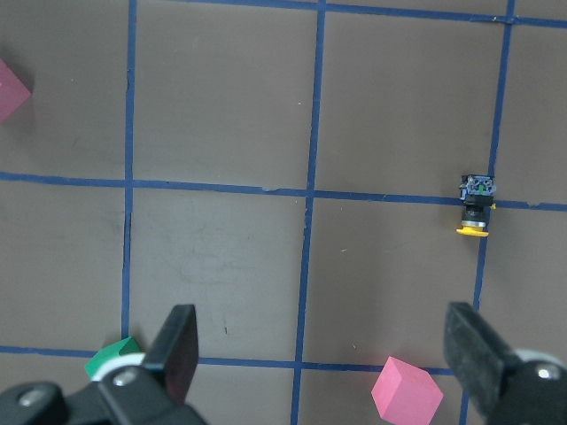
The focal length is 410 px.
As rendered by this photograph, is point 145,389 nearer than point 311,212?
Yes

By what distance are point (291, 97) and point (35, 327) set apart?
0.46 meters

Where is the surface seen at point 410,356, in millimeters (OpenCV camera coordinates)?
(166, 201, 573)

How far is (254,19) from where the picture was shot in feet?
1.72

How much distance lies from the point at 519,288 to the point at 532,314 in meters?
0.04

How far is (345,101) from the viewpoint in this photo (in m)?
0.54

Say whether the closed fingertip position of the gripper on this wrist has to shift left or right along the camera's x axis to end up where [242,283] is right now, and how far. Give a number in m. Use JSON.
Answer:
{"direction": "left", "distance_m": 0.076}

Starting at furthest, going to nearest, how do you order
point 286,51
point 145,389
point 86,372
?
point 86,372 → point 286,51 → point 145,389

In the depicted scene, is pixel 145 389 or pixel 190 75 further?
pixel 190 75

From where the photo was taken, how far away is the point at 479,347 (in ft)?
0.38

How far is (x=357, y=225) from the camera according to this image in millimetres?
553

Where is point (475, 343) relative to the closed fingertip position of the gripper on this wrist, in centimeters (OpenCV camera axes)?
(4.2, 0.0, -4.0)

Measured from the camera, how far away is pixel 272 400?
576mm

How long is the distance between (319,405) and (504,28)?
1.835 ft

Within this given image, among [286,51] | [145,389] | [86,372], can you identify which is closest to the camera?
[145,389]

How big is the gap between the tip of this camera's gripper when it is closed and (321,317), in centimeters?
42.1

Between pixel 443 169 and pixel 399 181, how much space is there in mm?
61

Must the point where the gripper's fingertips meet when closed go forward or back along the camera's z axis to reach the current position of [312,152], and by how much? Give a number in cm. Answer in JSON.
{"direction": "forward", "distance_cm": 38.2}

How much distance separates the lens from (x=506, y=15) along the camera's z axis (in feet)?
1.73

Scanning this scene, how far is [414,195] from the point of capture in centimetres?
55.1

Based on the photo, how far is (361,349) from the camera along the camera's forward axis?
571mm

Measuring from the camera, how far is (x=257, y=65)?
0.53 metres

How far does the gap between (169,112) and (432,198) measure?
1.188 ft

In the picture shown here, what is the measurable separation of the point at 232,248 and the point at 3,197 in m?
0.30

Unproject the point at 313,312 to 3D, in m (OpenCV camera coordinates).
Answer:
(0.031, 0.138, 0.564)

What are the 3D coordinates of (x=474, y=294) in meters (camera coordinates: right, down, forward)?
(0.252, 0.114, 0.567)

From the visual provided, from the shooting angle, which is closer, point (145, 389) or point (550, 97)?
point (145, 389)
